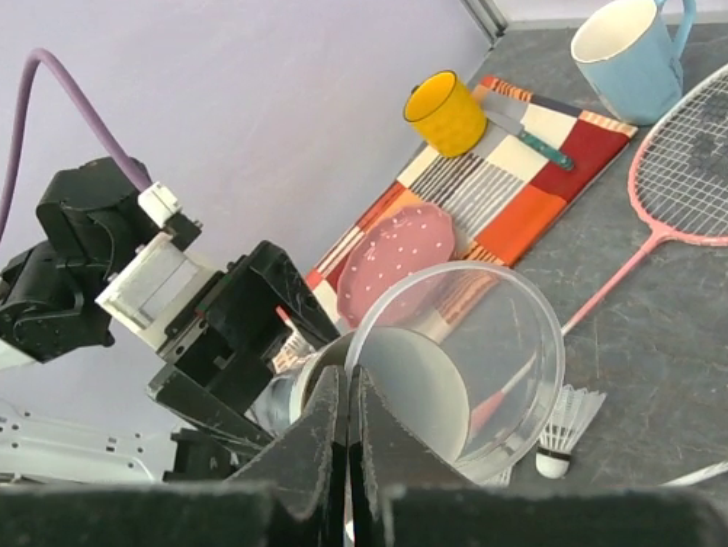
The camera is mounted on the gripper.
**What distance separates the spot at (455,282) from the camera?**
About 6.9 inches.

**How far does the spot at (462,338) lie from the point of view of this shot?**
About 7.1 inches.

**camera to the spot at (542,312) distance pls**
About 6.9 inches.

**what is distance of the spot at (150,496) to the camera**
About 1.3 inches.

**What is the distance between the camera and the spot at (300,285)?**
About 13.9 inches.

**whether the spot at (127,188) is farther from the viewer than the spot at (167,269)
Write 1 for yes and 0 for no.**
1

